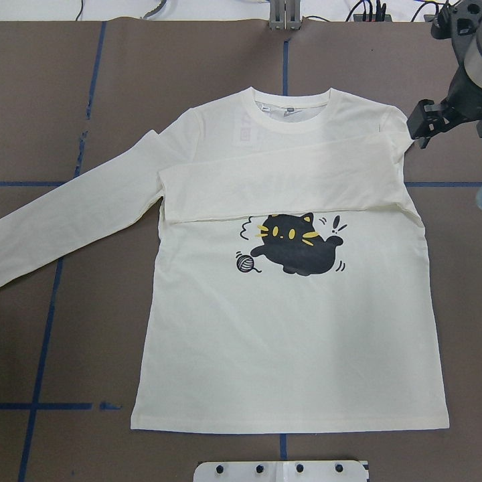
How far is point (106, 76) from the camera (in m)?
0.980
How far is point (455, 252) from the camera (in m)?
0.855
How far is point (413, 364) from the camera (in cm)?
78.2
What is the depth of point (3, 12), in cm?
117.6
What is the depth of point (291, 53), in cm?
101.6
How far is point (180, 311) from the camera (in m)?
0.810
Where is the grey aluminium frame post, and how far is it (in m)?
(285, 15), 0.989 m
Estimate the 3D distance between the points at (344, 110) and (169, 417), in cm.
65.6
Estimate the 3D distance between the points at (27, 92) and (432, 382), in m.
0.975
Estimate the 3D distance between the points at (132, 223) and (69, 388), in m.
0.298
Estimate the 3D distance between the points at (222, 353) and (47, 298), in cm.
32.6
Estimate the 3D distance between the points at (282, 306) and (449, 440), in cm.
34.2
